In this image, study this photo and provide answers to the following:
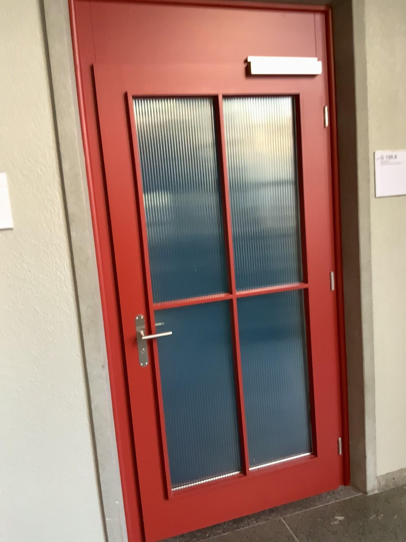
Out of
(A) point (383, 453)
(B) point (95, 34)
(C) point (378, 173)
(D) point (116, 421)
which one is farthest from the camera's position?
(A) point (383, 453)

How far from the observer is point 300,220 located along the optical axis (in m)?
2.12

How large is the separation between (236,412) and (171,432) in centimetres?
32

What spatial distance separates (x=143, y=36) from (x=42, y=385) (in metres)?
1.47

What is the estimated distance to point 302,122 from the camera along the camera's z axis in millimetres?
2100

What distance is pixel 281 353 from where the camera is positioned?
2189 mm

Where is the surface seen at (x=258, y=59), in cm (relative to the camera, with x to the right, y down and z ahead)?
(24, -93, 201)

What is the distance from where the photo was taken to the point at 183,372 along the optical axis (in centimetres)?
207

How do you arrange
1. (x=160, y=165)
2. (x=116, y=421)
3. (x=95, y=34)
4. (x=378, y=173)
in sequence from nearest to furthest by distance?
(x=95, y=34) → (x=116, y=421) → (x=378, y=173) → (x=160, y=165)

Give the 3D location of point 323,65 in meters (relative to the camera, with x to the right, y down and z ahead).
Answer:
(0.56, -0.95, 2.12)

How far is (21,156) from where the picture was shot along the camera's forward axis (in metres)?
1.70

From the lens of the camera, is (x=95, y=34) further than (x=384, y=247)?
No

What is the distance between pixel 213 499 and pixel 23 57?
6.77ft

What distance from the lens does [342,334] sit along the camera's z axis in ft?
7.50

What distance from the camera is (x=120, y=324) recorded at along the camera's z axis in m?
1.95

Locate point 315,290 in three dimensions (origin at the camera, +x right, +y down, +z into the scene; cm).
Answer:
(54, 10, 221)

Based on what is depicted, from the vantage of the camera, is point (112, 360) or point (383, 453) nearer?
point (112, 360)

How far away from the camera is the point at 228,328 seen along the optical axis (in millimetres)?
2117

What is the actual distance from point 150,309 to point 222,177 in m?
0.66

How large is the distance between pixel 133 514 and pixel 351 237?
5.34 ft

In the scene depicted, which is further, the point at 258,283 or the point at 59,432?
the point at 258,283

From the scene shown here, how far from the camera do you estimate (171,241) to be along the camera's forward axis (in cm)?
199

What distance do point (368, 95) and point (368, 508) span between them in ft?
6.48
